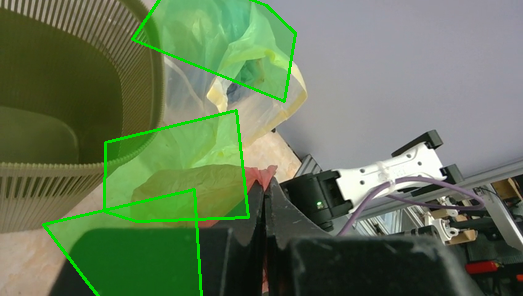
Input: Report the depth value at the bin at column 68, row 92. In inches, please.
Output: ~16.6 inches.
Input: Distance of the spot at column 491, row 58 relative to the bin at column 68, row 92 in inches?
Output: ~35.1 inches.
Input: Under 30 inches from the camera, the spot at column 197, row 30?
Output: Yep.
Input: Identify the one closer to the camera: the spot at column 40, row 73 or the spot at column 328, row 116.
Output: The spot at column 40, row 73.
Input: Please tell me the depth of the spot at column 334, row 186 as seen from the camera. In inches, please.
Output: ~15.0 inches.
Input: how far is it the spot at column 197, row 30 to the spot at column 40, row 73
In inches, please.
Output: ~10.1 inches.
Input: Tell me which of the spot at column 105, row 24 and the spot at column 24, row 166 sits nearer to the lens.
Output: The spot at column 24, row 166.
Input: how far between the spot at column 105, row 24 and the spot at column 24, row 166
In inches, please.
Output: ~9.2 inches.
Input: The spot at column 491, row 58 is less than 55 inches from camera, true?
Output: Yep.
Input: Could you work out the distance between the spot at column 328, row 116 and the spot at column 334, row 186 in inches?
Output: ~21.2 inches.
